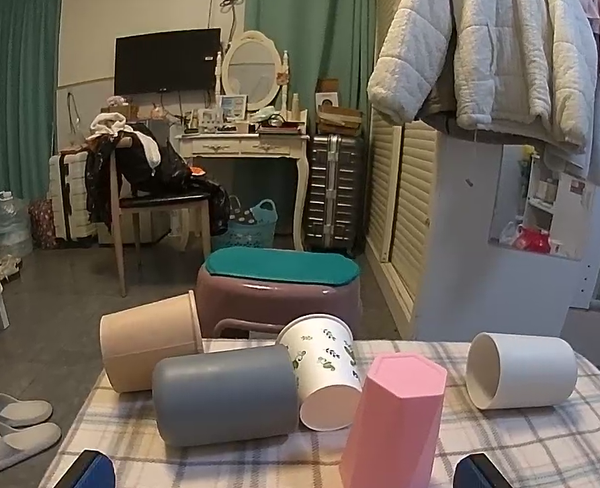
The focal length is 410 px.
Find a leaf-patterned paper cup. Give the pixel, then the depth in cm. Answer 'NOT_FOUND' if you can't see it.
(x=325, y=368), 31 cm
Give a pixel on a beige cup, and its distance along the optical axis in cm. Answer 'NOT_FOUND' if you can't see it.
(x=147, y=344), 32 cm
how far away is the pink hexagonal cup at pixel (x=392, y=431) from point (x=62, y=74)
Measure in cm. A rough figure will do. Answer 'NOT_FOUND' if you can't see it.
335
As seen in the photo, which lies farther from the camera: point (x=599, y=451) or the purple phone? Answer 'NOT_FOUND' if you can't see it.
NOT_FOUND
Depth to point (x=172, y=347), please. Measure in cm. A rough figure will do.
32
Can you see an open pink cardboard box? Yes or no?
No
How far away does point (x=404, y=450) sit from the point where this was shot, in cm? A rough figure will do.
22
